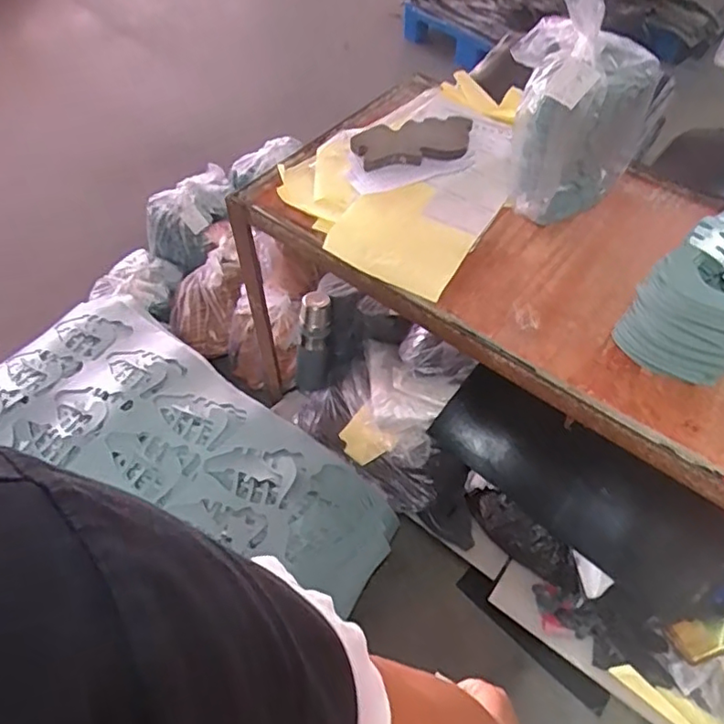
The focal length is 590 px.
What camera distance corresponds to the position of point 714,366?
27.66 inches

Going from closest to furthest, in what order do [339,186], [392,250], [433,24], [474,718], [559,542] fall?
1. [474,718]
2. [392,250]
3. [339,186]
4. [559,542]
5. [433,24]

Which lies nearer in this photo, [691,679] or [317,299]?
[691,679]

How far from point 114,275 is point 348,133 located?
3.238 feet

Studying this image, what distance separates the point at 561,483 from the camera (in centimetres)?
110.8

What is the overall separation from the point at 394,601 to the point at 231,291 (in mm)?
845

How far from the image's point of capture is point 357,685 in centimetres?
27.1

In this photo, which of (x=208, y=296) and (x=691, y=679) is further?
(x=208, y=296)

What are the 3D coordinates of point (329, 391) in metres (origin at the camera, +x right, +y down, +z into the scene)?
(-0.070, 0.064, 1.307)

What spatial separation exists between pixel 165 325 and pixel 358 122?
0.837 m

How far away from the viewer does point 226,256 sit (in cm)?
161.9

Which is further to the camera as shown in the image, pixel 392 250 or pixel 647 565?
pixel 647 565

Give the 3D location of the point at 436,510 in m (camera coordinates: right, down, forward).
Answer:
(0.150, 0.296, 1.200)

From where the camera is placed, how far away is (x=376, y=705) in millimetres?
274

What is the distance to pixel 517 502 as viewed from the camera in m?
1.145

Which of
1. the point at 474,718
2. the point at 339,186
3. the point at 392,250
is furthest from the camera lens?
the point at 339,186

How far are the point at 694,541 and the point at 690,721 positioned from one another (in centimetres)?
28.1

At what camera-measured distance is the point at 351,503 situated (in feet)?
3.709

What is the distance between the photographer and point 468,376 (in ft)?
3.804

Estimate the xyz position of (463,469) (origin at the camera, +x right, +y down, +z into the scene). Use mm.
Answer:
(199, 210, 1177)

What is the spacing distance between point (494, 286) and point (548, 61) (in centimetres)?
31.6

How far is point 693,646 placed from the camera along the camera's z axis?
40.46 inches

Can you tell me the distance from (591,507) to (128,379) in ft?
3.201
